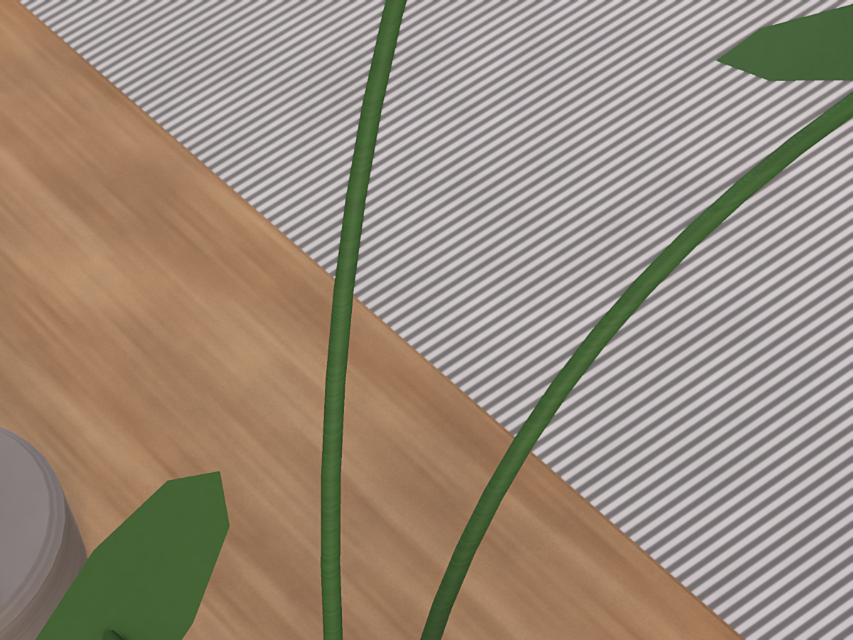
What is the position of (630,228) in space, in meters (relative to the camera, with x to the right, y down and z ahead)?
(0.154, -0.069, 2.218)

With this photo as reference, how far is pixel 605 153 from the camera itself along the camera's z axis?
89.96 inches

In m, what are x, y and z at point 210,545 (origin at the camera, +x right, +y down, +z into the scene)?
(-0.049, 0.051, 0.669)

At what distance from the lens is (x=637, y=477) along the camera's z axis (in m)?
2.036

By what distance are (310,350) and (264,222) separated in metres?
0.072

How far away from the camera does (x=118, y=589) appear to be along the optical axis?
67.8 centimetres

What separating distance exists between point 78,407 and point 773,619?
98.5 centimetres

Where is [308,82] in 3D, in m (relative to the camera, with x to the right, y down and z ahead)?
(-0.097, -0.195, 2.419)

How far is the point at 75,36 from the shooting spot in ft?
8.290

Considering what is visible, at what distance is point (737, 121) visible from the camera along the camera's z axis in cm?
228.1

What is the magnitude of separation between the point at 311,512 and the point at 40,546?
0.092 metres

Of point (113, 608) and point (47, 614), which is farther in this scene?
point (47, 614)

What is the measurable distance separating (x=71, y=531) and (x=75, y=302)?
5.39 inches

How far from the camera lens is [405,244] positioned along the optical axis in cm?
225.4

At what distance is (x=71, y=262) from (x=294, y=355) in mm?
107

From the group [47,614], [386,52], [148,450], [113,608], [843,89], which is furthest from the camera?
[843,89]

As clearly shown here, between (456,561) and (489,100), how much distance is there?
1.796 m

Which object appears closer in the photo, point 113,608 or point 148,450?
point 113,608

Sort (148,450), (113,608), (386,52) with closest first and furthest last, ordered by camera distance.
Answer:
1. (386,52)
2. (113,608)
3. (148,450)

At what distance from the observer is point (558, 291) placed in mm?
2184

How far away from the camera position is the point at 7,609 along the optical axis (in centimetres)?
90.8

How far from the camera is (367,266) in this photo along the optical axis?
2245 millimetres
